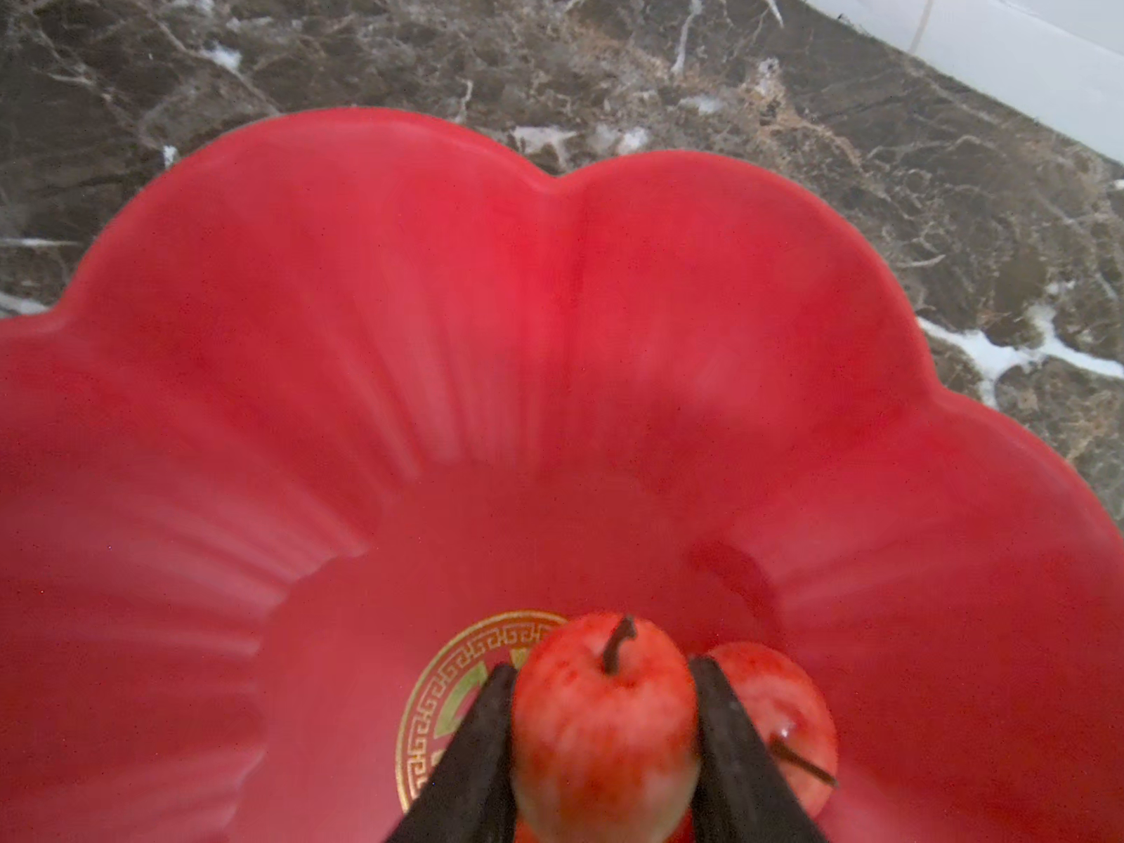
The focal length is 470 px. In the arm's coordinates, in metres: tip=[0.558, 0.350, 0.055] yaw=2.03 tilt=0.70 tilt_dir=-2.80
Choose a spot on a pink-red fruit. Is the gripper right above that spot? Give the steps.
Pink-red fruit: at (602, 730)
Going straight down, the gripper lands at: (607, 689)
Offset right in the picture: about -0.003 m
Offset up in the picture: about -0.001 m
Picture right, in the arm's axes = (cos(yaw), sin(yaw)) = (cos(2.03), sin(2.03)) = (-0.443, 0.896)
Picture up, in the arm's axes = (-sin(yaw), cos(yaw)) = (-0.896, -0.443)
Move = offset right * picture right + offset up * picture up = -0.003 * (-0.443, 0.896) + (-0.001) * (-0.896, -0.443) = (0.002, -0.002) m
New position = tip + move = (0.558, 0.350) + (0.002, -0.002) = (0.560, 0.348) m
Distance to move = sqrt(0.002^2 + (-0.002)^2) = 0.003 m
Lined up (within 0.02 m)? 0.003 < 0.02, so yes
